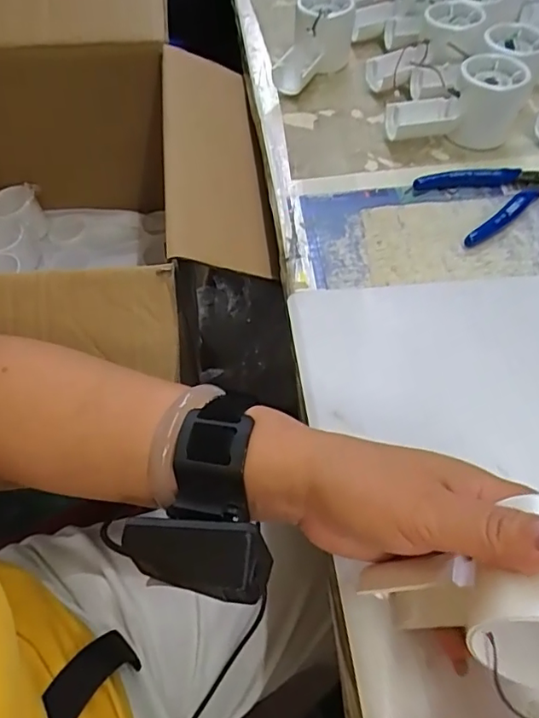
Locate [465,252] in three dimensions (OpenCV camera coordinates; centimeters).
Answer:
(15.1, -8.2, 42.2)

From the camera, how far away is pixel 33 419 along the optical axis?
28.0 centimetres

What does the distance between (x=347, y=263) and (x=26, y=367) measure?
0.789 feet

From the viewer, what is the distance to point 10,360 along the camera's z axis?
11.60 inches

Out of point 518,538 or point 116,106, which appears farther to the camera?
point 116,106

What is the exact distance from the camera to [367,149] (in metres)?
0.48

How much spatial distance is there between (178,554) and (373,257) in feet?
0.88

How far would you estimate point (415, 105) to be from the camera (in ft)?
1.60

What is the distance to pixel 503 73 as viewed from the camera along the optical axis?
47.7cm

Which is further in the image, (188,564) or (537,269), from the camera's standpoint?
(537,269)

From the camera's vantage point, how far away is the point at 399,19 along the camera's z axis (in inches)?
22.92

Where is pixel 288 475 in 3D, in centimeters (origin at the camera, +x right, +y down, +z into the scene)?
(0.8, 5.3, 24.3)

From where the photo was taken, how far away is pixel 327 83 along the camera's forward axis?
55.7 cm

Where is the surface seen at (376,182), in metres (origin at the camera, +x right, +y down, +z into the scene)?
(0.092, -0.151, 0.465)

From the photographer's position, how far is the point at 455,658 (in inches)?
9.72

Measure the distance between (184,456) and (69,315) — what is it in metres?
0.19

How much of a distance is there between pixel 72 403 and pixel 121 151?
0.65m

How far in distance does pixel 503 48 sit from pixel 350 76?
14.6 cm

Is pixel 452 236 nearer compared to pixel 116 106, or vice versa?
pixel 452 236

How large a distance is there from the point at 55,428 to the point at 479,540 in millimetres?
207

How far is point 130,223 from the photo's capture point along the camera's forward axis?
727mm

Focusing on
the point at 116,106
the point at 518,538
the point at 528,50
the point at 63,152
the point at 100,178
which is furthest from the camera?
the point at 100,178

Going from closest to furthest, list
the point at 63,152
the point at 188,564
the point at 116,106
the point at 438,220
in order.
the point at 188,564 < the point at 438,220 < the point at 116,106 < the point at 63,152
